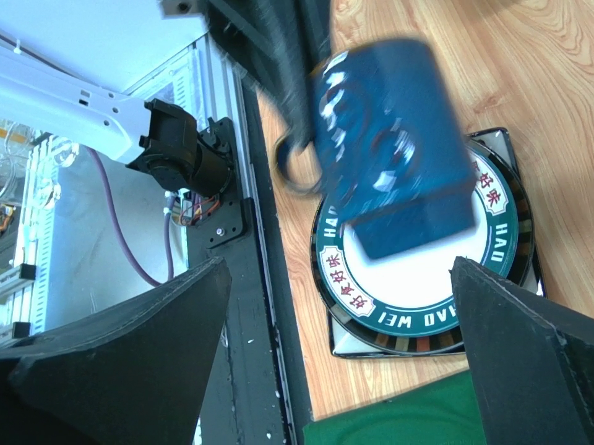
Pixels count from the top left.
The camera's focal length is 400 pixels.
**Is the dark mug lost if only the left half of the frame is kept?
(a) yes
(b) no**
a

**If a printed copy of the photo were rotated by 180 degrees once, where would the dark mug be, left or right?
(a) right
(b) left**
b

